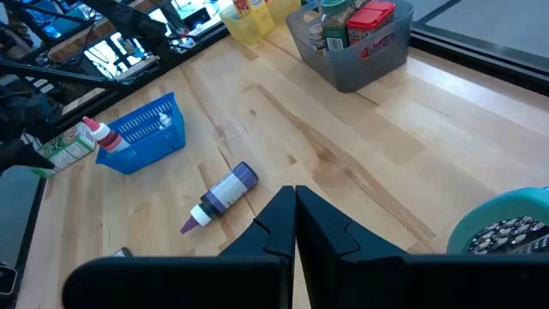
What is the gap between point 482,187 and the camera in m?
0.280

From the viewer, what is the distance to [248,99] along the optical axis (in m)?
0.527

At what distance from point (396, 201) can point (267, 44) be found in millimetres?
488

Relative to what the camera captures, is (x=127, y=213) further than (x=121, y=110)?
No

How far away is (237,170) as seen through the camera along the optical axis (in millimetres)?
368

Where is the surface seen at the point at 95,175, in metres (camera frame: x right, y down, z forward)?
(-0.355, 0.041, 0.545)

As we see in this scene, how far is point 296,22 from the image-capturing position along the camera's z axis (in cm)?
50.4

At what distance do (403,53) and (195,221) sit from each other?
15.23 inches

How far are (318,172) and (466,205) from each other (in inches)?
6.40

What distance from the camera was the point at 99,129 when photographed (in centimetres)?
44.2

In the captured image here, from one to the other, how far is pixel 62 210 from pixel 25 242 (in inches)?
2.85

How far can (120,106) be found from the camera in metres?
0.713

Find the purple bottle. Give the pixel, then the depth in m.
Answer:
[225, 196], 0.356 m

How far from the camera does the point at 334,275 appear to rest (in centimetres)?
6.0

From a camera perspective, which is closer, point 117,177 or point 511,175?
point 511,175

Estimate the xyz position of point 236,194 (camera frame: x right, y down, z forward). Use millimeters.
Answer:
(-50, 52, 362)

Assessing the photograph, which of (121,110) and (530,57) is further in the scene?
(121,110)

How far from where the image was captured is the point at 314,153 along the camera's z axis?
1.267ft
